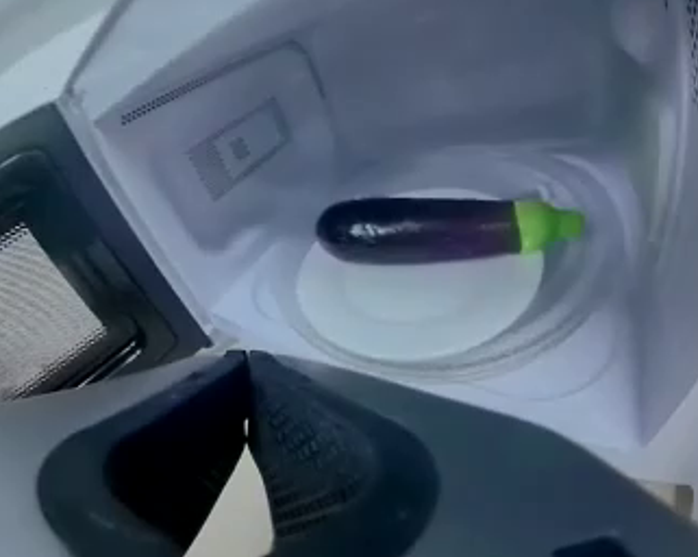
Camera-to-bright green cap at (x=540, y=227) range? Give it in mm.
The camera is 207 millimetres from the bright green cap at (x=540, y=227).
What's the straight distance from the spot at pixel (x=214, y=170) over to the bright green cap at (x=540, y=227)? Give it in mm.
The distance is about 254 millimetres.
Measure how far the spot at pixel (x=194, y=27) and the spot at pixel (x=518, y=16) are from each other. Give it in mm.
That's roughly 294 millimetres.
